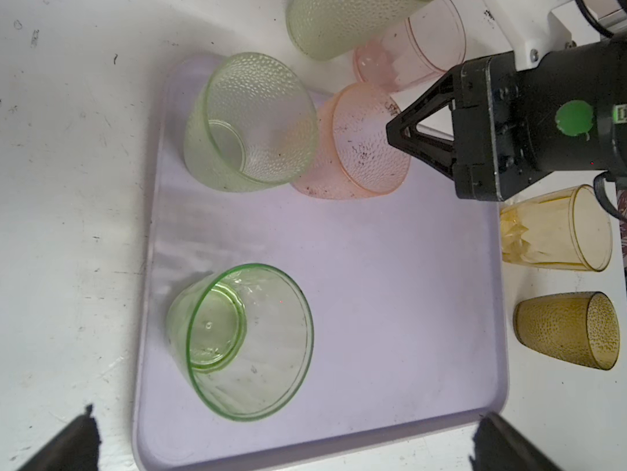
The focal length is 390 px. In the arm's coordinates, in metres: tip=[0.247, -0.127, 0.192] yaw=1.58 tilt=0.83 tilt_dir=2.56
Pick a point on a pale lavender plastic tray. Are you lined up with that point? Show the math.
Pale lavender plastic tray: at (393, 262)
Spot straight below the gripper: (129, 347)
Gap right in the image ≈ 0.229 m
Gap up in the image ≈ 0.056 m
Image right, in the arm's axes = (cos(yaw), sin(yaw)) = (cos(1.58), sin(1.58)) = (-0.009, 1.000)
Image up, in the arm's axes = (-sin(yaw), cos(yaw)) = (-1.000, -0.009)
Move = gap right × image right + gap up × image up = 0.229 × (-0.009, 1.000) + 0.056 × (-1.000, -0.009) = (-0.058, 0.228) m
Goal = tip + move = (0.247, -0.127) + (-0.058, 0.228) = (0.189, 0.101) m
Distance to move = √((-0.058)² + 0.228²) = 0.235 m
Lined up (within 0.02 m)? 0.235 ≥ 0.02, so no
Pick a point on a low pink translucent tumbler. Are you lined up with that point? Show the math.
Low pink translucent tumbler: at (409, 56)
Spot straight below the gripper: (129, 347)
Gap right in the image ≈ 0.187 m
Gap up in the image ≈ 0.206 m
Image right, in the arm's axes = (cos(yaw), sin(yaw)) = (cos(1.58), sin(1.58)) = (-0.009, 1.000)
Image up, in the arm's axes = (-sin(yaw), cos(yaw)) = (-1.000, -0.009)
Move = gap right × image right + gap up × image up = 0.187 × (-0.009, 1.000) + 0.206 × (-1.000, -0.009) = (-0.208, 0.185) m
Goal = tip + move = (0.247, -0.127) + (-0.208, 0.185) = (0.039, 0.058) m
Distance to move = √((-0.208)² + 0.185²) = 0.278 m
Lined up (within 0.02 m)? 0.278 ≥ 0.02, so no
